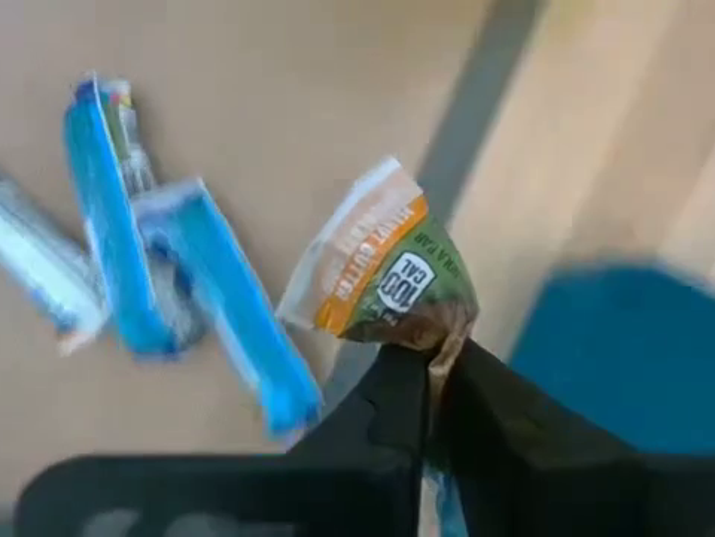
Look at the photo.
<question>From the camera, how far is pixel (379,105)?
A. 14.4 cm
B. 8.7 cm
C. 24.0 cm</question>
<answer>C</answer>
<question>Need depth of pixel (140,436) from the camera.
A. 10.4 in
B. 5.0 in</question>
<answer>A</answer>
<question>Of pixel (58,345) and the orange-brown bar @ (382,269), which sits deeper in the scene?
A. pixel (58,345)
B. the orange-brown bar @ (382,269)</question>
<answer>A</answer>
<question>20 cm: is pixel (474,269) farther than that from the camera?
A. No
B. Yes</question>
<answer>B</answer>
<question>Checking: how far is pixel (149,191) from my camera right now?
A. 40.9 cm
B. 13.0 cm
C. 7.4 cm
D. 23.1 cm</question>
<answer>D</answer>
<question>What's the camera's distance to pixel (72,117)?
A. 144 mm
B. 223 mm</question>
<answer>B</answer>
